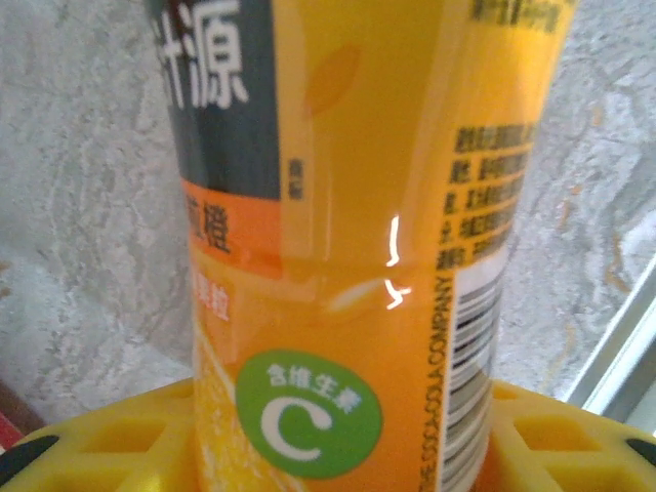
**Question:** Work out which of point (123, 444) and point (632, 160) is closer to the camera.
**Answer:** It's point (123, 444).

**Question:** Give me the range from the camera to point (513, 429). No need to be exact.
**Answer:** That's 66 mm.

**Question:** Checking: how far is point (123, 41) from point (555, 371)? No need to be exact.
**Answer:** approx 151 mm

